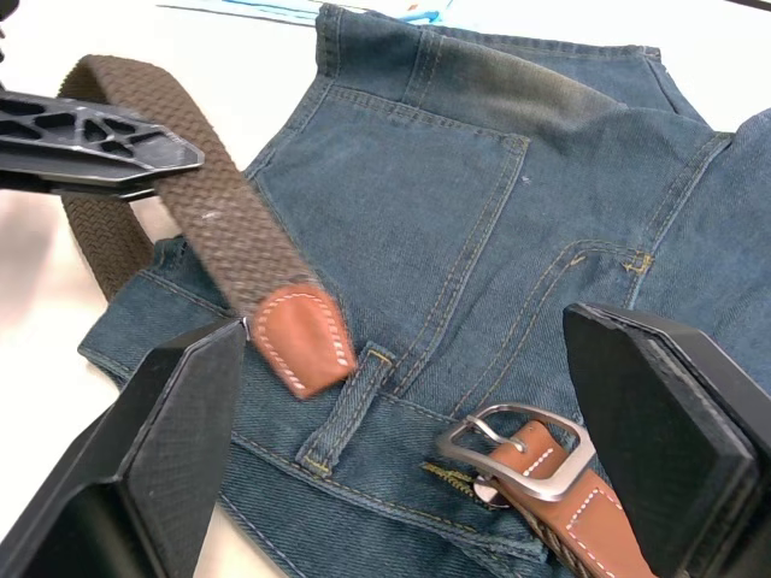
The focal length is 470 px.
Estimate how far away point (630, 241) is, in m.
0.24
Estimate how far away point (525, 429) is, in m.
0.17
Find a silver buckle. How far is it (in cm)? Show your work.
Pixel: (552, 488)
Edges: (465, 418), (581, 472)
Size in pixels = √((581 − 465)² + (472 − 418)²) = 128 px
True size ≈ 4.3 cm
Depth = focal length × true size / size in pixels = 470 × 4.3 / 128 = 15.8 cm
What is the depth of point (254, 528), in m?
0.16
